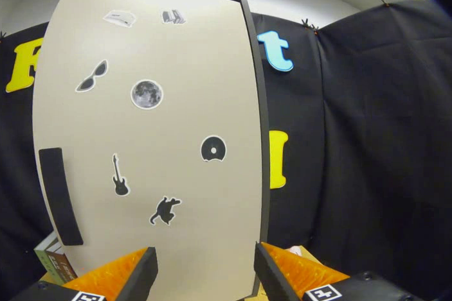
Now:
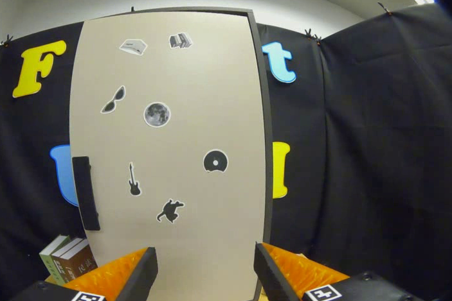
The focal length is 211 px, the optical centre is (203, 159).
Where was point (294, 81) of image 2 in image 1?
[291, 70]
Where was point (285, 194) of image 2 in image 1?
[284, 185]
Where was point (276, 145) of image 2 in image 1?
[273, 134]
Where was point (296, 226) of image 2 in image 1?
[295, 218]
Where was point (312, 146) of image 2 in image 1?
[311, 135]
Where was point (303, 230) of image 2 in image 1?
[302, 221]
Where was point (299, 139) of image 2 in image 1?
[297, 129]
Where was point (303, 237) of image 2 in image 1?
[302, 228]
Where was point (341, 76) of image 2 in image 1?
[339, 65]
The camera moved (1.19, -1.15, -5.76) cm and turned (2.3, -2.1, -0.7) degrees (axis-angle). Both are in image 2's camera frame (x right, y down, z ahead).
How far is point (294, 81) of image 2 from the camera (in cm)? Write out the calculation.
Match in image 1: (291, 70)
Lens distortion: too large to triangulate
Depth by eye ≈ 119.3 cm
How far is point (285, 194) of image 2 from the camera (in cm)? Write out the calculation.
Match in image 1: (284, 185)
Lens distortion: too large to triangulate
Depth by eye ≈ 121.2 cm
